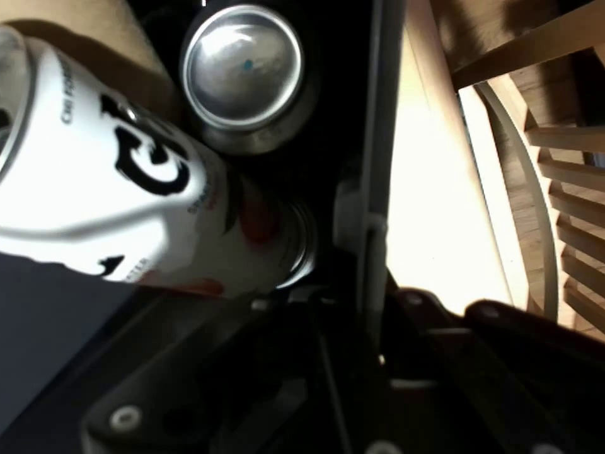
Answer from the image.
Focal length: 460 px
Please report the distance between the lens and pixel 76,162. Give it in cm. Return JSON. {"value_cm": 12.4}
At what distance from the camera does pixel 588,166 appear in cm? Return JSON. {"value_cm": 53.8}
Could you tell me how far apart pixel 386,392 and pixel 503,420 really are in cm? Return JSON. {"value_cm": 1.9}
